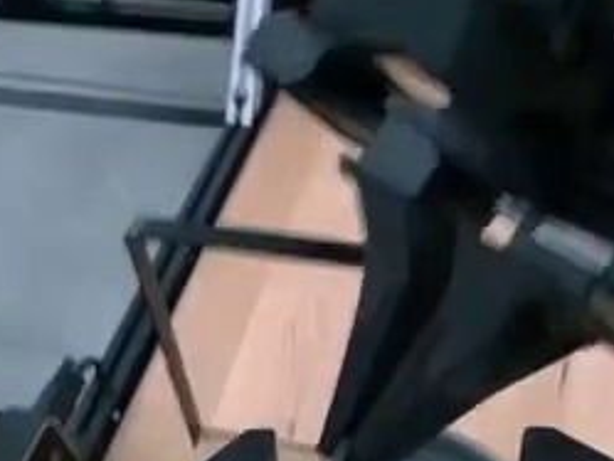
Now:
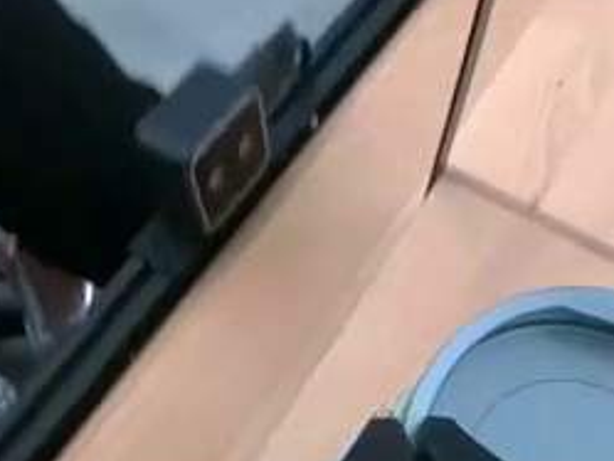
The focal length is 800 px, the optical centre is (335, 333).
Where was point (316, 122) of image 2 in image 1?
[118, 414]
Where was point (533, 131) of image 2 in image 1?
[282, 371]
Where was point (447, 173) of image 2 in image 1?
[205, 434]
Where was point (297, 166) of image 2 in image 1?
[113, 450]
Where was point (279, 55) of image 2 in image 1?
[67, 383]
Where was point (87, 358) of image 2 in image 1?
out of view
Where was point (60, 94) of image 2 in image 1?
out of view
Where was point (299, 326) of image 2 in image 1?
out of view
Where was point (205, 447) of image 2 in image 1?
out of view
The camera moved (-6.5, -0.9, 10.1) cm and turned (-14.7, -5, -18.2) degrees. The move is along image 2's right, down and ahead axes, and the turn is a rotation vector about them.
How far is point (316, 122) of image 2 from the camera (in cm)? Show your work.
Same point in image 1: (118, 414)
Lens distortion: small
With the camera's turn undone = (118, 414) rotated by (14.7, 5, 18.2) degrees = (206, 150)
Disparity in x = 206 - 316 = -110 px
Pixels from centre = 206 - 335 = -129 px
Depth = (focal length * move right - pixels from centre * move ahead) / disparity = (800 * (-6.5) - (-129) * 10.1) / (-110) = (-5200 - (-1302.9)) / (-110) = -3897.1 / (-110) = 35.4 cm
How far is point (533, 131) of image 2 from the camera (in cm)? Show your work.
Same point in image 1: (282, 371)
Lens distortion: small
With the camera's turn undone = (282, 371) rotated by (14.7, 5, 18.2) degrees = (374, 159)
Disparity in x = 374 - 533 = -159 px
Pixels from centre = 374 - 335 = 39 px
Depth = (focal length * move right - pixels from centre * move ahead) / disparity = (800 * (-6.5) - 39 * 10.1) / (-159) = (-5200 - 393.9) / (-159) = -5593.9 / (-159) = 35.2 cm
